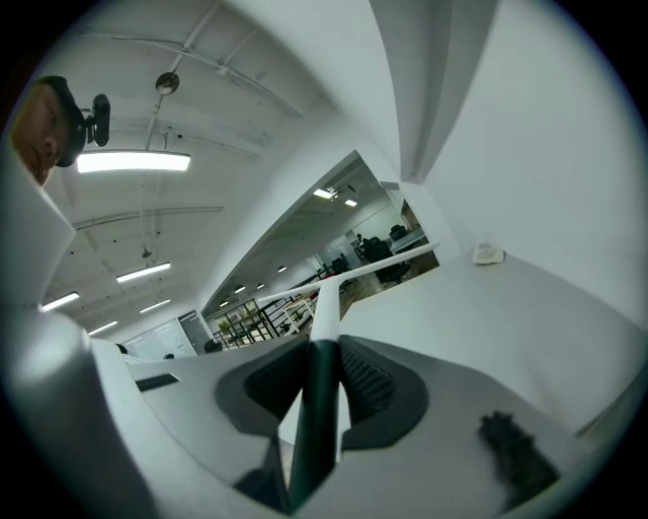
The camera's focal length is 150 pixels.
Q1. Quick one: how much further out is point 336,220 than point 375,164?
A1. by 417 cm

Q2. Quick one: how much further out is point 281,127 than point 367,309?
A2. by 93 cm

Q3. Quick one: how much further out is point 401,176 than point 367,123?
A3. by 28 cm

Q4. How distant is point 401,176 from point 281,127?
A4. About 199 cm.

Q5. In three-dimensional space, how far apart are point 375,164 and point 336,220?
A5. I'd say 420 cm.

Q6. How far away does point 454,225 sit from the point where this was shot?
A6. Roughly 104 cm from the viewpoint.

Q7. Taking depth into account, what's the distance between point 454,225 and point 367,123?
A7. Close to 109 cm.

